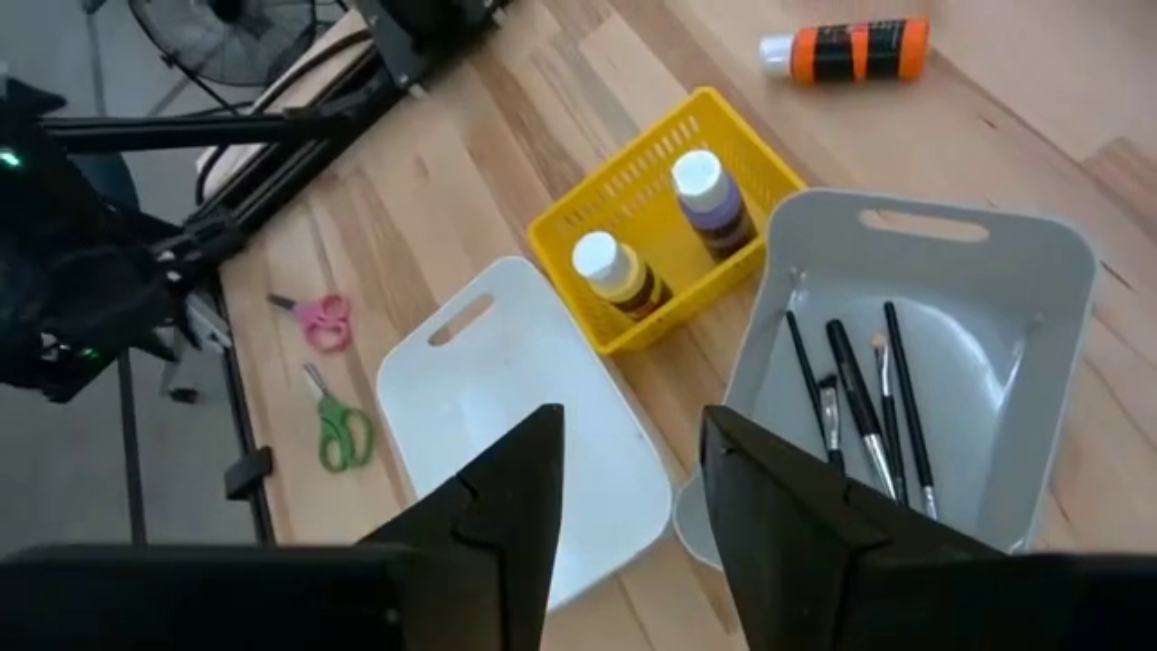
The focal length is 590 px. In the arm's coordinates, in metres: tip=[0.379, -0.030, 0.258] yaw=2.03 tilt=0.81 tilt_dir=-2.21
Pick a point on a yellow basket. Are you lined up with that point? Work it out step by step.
Yellow basket: pixel (624, 205)
Going straight down, the gripper lands at: (802, 502)
Error right in the image ≈ -0.092 m
Error up in the image ≈ 0.204 m
Image right, in the arm's axes = (cos(yaw), sin(yaw)) = (cos(2.03), sin(2.03)) = (-0.443, 0.896)
Image up, in the arm's axes = (-sin(yaw), cos(yaw)) = (-0.896, -0.443)
Move = error right × image right + error up × image up = -0.092 × (-0.443, 0.896) + 0.204 × (-0.896, -0.443) = (-0.142, -0.173) m
Target = tip + move = (0.379, -0.030) + (-0.142, -0.173) = (0.237, -0.203) m
Length of the move = √((-0.142)² + (-0.173)²) = 0.224 m
Lined up (within 0.02 m)? 0.224 ≥ 0.02, so no
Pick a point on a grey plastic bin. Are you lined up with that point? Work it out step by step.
Grey plastic bin: pixel (986, 273)
Going straight down, the gripper lands at: (802, 502)
Error right in the image ≈ 0.107 m
Error up in the image ≈ 0.109 m
Image right, in the arm's axes = (cos(yaw), sin(yaw)) = (cos(2.03), sin(2.03)) = (-0.443, 0.896)
Image up, in the arm's axes = (-sin(yaw), cos(yaw)) = (-0.896, -0.443)
Move = error right × image right + error up × image up = 0.107 × (-0.443, 0.896) + 0.109 × (-0.896, -0.443) = (-0.145, 0.048) m
Target = tip + move = (0.379, -0.030) + (-0.145, 0.048) = (0.234, 0.018) m
Length of the move = √((-0.145)² + 0.048²) = 0.153 m
Lined up (within 0.02 m)? 0.153 ≥ 0.02, so no
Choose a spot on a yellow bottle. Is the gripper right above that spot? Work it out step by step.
Yellow bottle: pixel (628, 286)
Going straight down, the gripper lands at: (802, 502)
Error right in the image ≈ -0.072 m
Error up in the image ≈ 0.117 m
Image right, in the arm's axes = (cos(yaw), sin(yaw)) = (cos(2.03), sin(2.03)) = (-0.443, 0.896)
Image up, in the arm's axes = (-sin(yaw), cos(yaw)) = (-0.896, -0.443)
Move = error right × image right + error up × image up = -0.072 × (-0.443, 0.896) + 0.117 × (-0.896, -0.443) = (-0.073, -0.116) m
Target = tip + move = (0.379, -0.030) + (-0.073, -0.116) = (0.306, -0.146) m
Length of the move = √((-0.073)² + (-0.116)²) = 0.137 m
Lined up (within 0.02 m)? 0.137 ≥ 0.02, so no
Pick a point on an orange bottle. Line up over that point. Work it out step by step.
Orange bottle: pixel (861, 51)
Going straight down, the gripper lands at: (802, 502)
Error right in the image ≈ 0.073 m
Error up in the image ≈ 0.266 m
Image right, in the arm's axes = (cos(yaw), sin(yaw)) = (cos(2.03), sin(2.03)) = (-0.443, 0.896)
Image up, in the arm's axes = (-sin(yaw), cos(yaw)) = (-0.896, -0.443)
Move = error right × image right + error up × image up = 0.073 × (-0.443, 0.896) + 0.266 × (-0.896, -0.443) = (-0.271, -0.052) m
Target = tip + move = (0.379, -0.030) + (-0.271, -0.052) = (0.108, -0.082) m
Length of the move = √((-0.271)² + (-0.052)²) = 0.276 m
Lined up before moving (within 0.02 m)? 0.276 ≥ 0.02, so no
